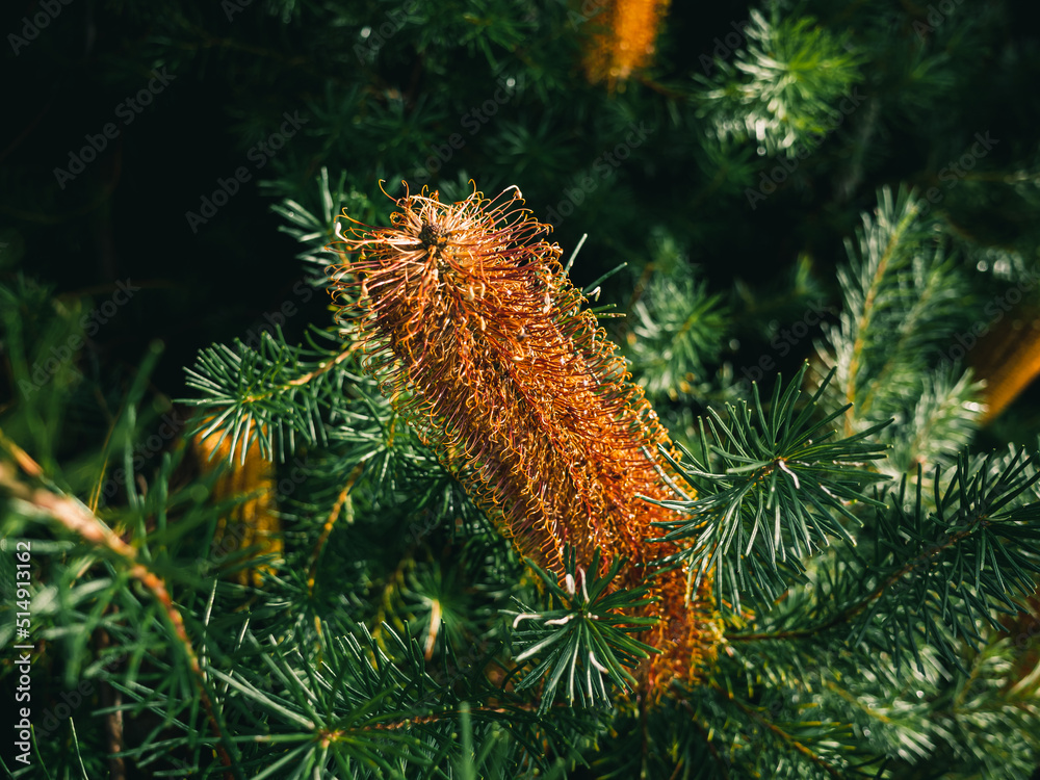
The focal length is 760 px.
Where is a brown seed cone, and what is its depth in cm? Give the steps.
Pixel: (520, 396)
Endpoints: (395, 213), (703, 654)
Span in the image = sqrt((703 - 395)^2 + (654 - 213)^2) = 538 px
Actual span ≈ 14.0 cm
Depth = focal length * actual span / span in the image = 760 * 14.0 / 538 = 19.8 cm
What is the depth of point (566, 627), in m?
0.191
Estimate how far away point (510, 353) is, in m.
0.185
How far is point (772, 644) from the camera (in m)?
0.249
